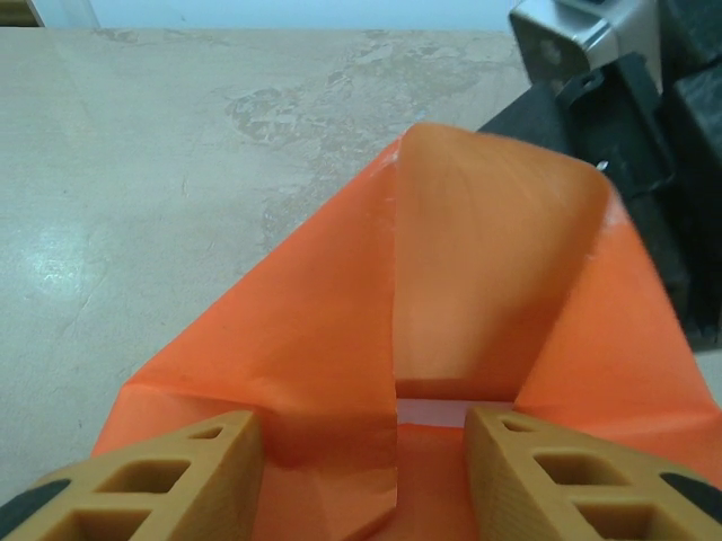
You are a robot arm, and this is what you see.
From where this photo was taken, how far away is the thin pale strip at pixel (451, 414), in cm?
~9.7cm

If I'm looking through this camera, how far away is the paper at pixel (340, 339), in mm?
~91mm

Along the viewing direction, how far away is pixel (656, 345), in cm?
~8.6cm

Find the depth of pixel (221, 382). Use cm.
~9.1cm

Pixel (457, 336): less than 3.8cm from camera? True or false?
False

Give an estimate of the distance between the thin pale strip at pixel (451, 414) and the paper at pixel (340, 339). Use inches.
~1.2in

